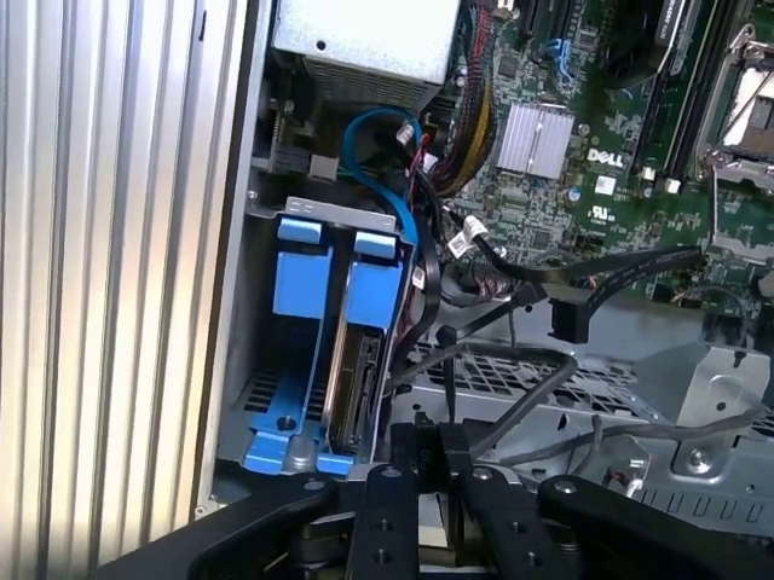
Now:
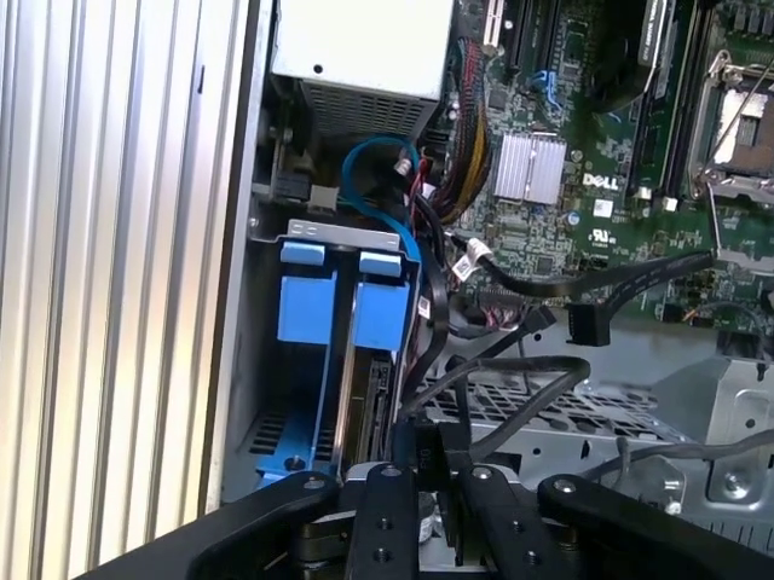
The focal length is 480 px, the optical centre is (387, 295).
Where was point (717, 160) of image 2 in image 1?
[727, 142]
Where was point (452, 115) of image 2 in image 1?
[460, 81]
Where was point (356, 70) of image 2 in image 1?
[360, 49]
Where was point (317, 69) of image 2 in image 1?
[320, 45]
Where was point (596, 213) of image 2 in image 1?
[598, 189]
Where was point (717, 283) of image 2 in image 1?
[711, 266]
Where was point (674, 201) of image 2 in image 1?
[677, 183]
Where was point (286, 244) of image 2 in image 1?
[283, 221]
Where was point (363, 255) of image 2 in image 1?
[358, 235]
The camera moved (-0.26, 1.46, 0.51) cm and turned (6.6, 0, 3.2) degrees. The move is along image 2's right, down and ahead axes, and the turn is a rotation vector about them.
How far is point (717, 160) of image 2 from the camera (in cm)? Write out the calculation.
Same point in image 1: (727, 142)
Lens distortion: small
With the camera's turn undone = (727, 142) rotated by (-6.6, 0, -3.2) degrees = (709, 183)
Parallax in y = 183 - 160 = 23 px
Pixels from centre = 183 - 295 = -112 px
Depth = (focal length * move down - pixels from centre * move ahead) / parallax = (480 * 1.46 - (-112) * 0.51) / 23 = (700.8 - (-57.12)) / 23 = 757.92 / 23 = 33.0 cm
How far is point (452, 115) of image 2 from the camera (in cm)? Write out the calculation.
Same point in image 1: (460, 81)
Lens distortion: small
With the camera's turn undone = (460, 81) rotated by (-6.6, 0, -3.2) degrees = (447, 141)
Parallax in y = 141 - 115 = 26 px
Pixels from centre = 141 - 295 = -154 px
Depth = (focal length * move down - pixels from centre * move ahead) / parallax = (480 * 1.46 - (-154) * 0.51) / 26 = (700.8 - (-78.54)) / 26 = 779.34 / 26 = 30.0 cm
